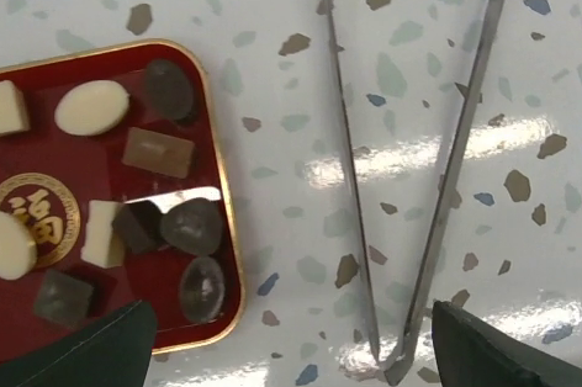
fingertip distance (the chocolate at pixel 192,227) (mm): 126
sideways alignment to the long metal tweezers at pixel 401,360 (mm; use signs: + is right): 57
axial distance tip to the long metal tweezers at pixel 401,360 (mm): 50
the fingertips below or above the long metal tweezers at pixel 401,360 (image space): above
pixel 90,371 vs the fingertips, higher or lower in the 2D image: lower
